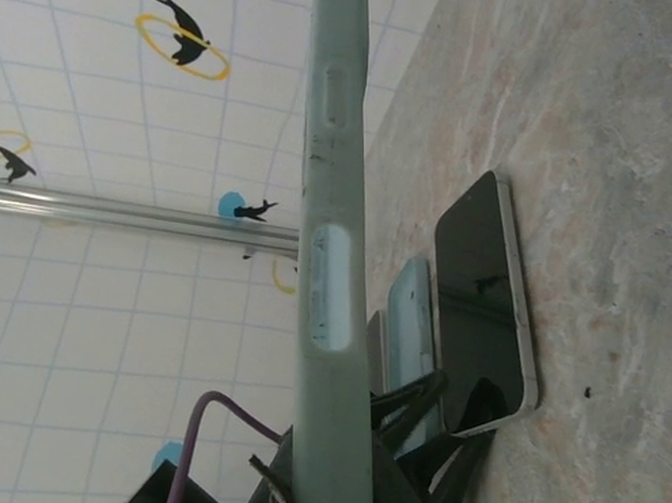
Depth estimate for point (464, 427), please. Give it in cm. I'd say 29.2 cm.
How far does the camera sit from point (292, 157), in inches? It's about 28.7 in away.
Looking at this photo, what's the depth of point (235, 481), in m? 0.695 m or so.
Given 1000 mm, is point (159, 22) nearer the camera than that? yes
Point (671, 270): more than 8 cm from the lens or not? yes
